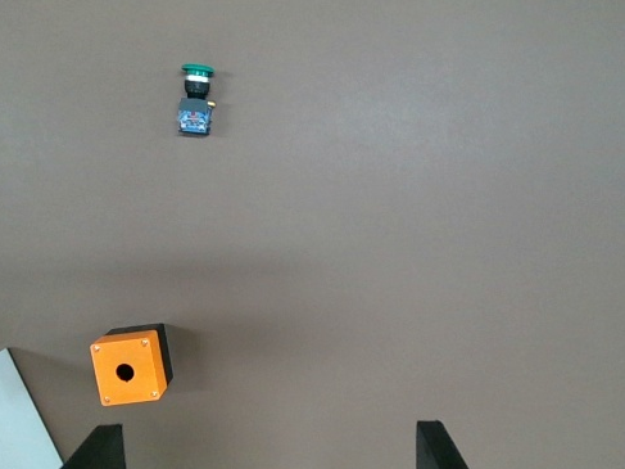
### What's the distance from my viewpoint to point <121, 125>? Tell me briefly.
I'd estimate 0.61 meters.

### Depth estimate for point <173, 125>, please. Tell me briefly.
Around 0.61 meters.

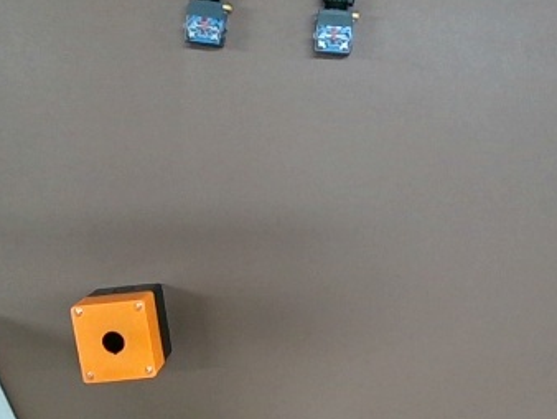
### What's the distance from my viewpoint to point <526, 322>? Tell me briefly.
I'd estimate 0.64 meters.

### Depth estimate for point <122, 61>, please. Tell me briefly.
Around 0.64 meters.

